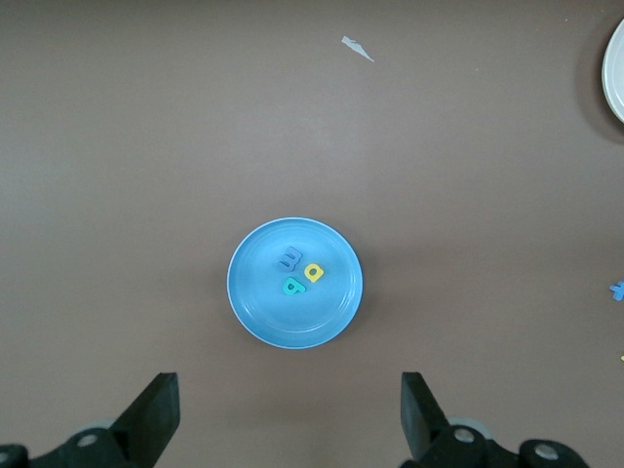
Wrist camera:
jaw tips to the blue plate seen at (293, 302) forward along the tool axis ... 0.403 metres
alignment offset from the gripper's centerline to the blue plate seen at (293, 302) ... 0.022 metres to the left; 0.071 metres down
